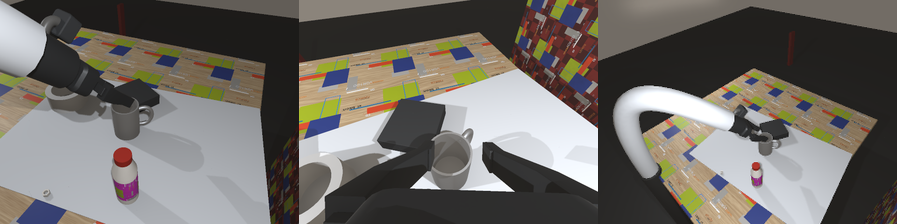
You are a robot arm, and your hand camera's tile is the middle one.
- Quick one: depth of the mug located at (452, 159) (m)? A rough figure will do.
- 0.29 m
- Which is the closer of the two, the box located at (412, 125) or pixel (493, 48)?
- The box located at (412, 125)
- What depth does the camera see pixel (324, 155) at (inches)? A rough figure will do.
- 10 in
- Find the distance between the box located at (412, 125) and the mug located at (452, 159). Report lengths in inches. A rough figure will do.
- 4 in
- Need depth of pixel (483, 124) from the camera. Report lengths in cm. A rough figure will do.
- 34 cm
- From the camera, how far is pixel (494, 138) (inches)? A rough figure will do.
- 13 in
